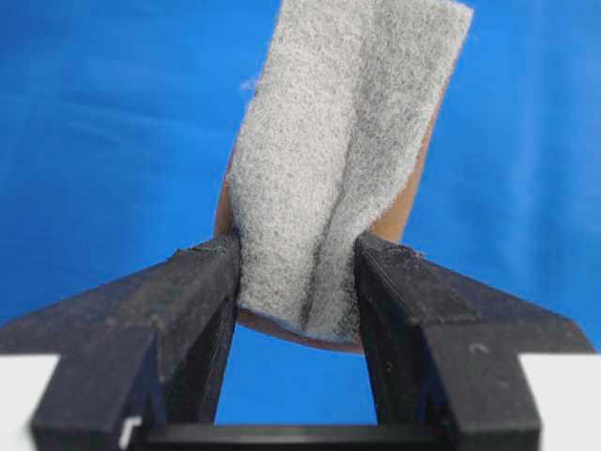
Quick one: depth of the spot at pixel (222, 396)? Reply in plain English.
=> Somewhere near 0.282m.
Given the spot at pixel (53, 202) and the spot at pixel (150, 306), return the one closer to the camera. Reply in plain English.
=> The spot at pixel (150, 306) is closer to the camera.
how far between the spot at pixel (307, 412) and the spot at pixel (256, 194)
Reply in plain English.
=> Roughly 0.165m.
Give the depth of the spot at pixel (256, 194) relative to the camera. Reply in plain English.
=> It's 0.149m away.
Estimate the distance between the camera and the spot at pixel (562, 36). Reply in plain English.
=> Looks like 0.347m.
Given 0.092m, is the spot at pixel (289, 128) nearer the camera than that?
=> nope
